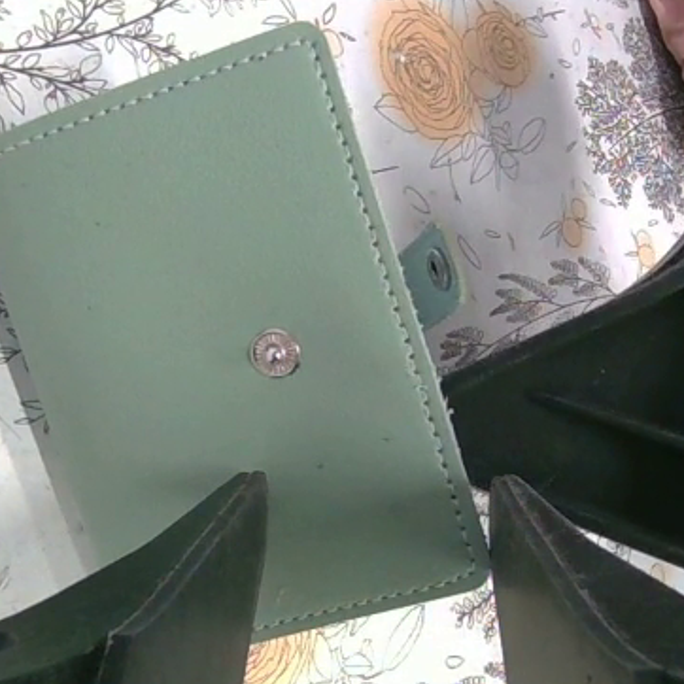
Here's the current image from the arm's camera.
Input: From this photo, how wide is the sage-green folding wallet, in centimetres? Use a full sentence.
Output: The sage-green folding wallet is approximately 7.2 centimeters in width.
Input: Roughly how long would you say the sage-green folding wallet is, in centimetres? Use a full sentence.
Output: The true length of the sage-green folding wallet, not its pixel size, is 10.4 centimeters.
